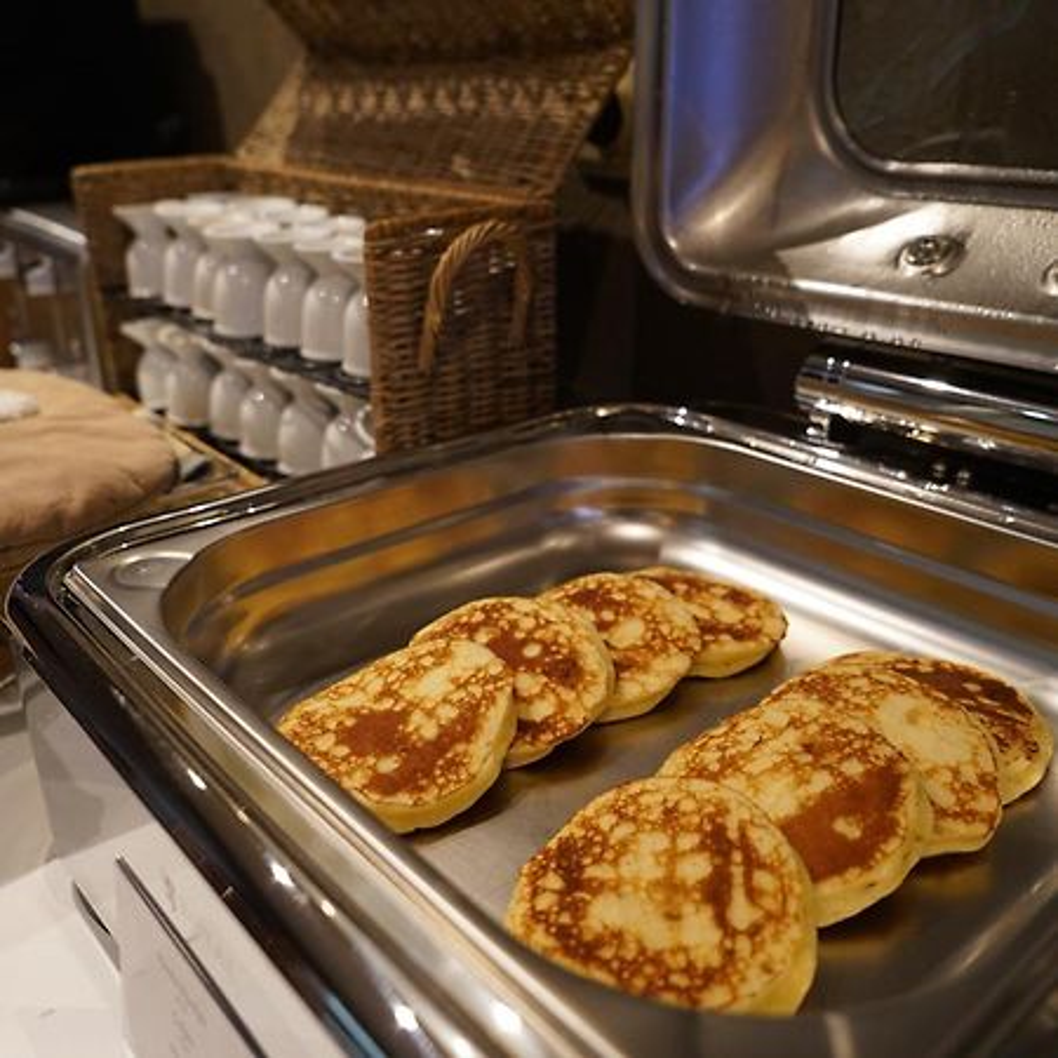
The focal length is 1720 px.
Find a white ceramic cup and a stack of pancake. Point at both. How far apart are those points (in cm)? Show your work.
White ceramic cup: pixel (353, 316), depth ≈ 97.3 cm
Stack of pancake: pixel (781, 828), depth ≈ 61.0 cm
Offset in the image plane ≈ 29.6 cm
Depth offset = 97.3 − 61.0 = 36.3 cm
Straight-line distance = √(offset in the image plane² + depth offset²) = √(29.6² + 36.3²) = 46.8 cm
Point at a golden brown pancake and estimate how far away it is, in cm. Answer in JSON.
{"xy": [673, 899], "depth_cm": 57.2}
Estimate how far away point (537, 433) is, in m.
0.843
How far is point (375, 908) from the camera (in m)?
0.530
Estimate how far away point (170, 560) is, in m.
0.714
